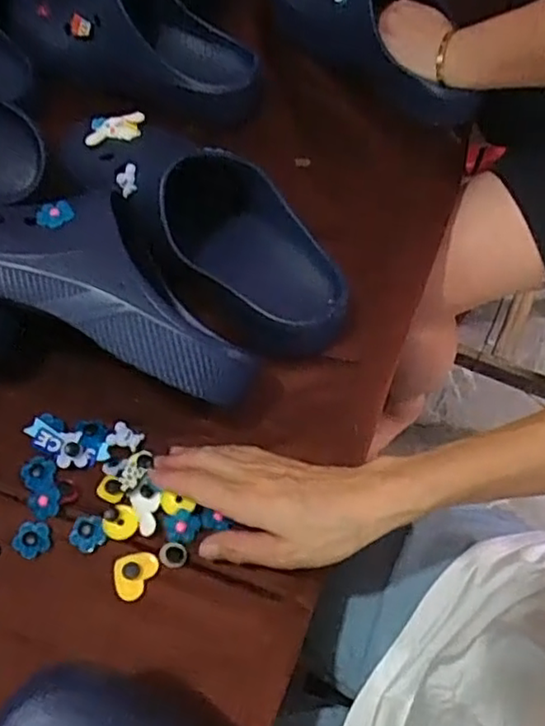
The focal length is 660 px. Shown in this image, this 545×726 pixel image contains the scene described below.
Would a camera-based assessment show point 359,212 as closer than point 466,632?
No

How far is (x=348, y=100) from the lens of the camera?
2.345ft

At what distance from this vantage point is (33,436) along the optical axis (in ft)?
1.580

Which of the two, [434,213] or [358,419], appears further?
[434,213]

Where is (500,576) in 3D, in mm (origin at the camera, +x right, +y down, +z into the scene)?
(184, 172, 526)

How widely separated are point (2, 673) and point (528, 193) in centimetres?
67.1

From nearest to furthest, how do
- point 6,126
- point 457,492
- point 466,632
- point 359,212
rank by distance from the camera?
1. point 457,492
2. point 466,632
3. point 6,126
4. point 359,212

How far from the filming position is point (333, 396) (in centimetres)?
52.5

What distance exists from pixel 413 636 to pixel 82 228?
394 mm

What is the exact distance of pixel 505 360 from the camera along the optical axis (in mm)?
1116

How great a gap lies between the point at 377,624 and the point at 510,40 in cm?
52.8

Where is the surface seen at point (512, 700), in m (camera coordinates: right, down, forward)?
(0.149, 0.209, 0.401)

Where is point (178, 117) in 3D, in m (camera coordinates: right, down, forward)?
(-0.091, -0.238, 0.655)

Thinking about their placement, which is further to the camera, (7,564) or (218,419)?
(218,419)

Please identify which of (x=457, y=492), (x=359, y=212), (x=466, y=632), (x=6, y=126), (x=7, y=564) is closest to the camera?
(x=457, y=492)

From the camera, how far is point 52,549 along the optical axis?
454 millimetres

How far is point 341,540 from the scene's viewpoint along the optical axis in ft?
1.287

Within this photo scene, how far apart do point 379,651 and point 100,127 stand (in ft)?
1.646

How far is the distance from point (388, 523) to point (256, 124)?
443mm

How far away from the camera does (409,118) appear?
2.301 ft

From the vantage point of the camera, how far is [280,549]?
0.403 metres

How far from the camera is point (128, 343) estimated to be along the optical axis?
0.441m

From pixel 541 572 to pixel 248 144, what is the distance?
0.473m
